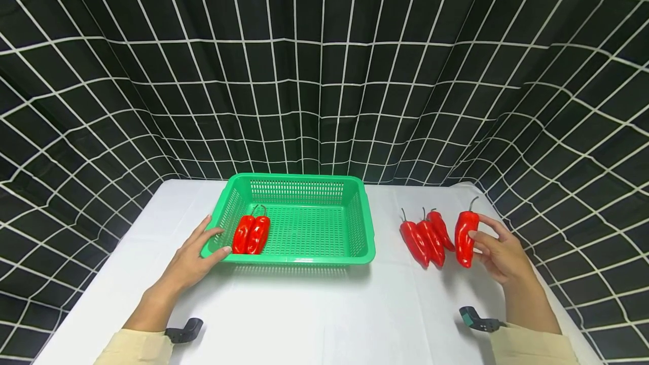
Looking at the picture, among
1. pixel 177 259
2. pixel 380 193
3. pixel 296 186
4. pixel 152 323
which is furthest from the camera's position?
pixel 380 193

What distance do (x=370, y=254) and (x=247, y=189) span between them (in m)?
0.370

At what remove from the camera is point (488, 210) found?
0.688 metres

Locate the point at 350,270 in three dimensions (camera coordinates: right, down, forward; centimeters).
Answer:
(7.1, 22.5, 55.6)

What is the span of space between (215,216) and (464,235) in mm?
511

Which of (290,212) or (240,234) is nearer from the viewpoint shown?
(240,234)

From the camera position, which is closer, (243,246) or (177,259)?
(177,259)

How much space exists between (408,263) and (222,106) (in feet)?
1.965

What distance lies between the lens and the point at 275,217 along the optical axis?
0.643m

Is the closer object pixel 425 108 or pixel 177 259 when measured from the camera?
pixel 177 259

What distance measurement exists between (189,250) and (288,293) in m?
0.225

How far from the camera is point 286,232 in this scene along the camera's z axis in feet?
2.011

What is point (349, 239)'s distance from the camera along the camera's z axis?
0.596 meters

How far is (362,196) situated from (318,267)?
0.692 feet

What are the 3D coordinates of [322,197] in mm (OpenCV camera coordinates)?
(10, 46, 665)

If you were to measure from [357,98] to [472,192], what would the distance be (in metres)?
0.505

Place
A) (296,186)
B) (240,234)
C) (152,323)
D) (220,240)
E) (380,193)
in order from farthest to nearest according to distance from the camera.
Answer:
1. (380,193)
2. (296,186)
3. (240,234)
4. (220,240)
5. (152,323)

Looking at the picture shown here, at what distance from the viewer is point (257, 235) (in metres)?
0.571

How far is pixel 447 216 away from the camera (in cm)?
67.2

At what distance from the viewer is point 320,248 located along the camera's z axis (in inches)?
23.19

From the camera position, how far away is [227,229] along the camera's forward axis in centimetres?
54.3

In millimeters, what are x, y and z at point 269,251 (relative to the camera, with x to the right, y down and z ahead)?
(-118, 183, 579)

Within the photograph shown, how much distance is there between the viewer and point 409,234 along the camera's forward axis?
23.42 inches
